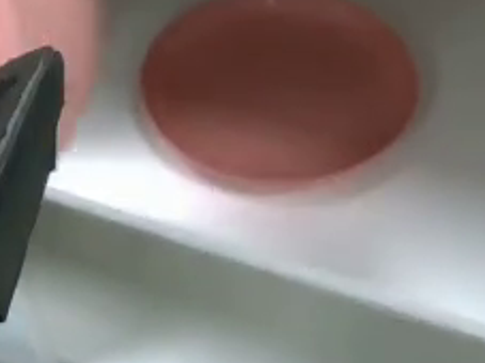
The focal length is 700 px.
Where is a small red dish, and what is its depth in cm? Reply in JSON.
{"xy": [280, 90], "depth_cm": 46.8}
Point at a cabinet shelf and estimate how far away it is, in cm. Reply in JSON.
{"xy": [456, 265], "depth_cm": 38.8}
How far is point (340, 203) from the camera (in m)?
0.415
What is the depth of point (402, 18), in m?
0.535
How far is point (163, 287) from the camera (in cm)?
67.7
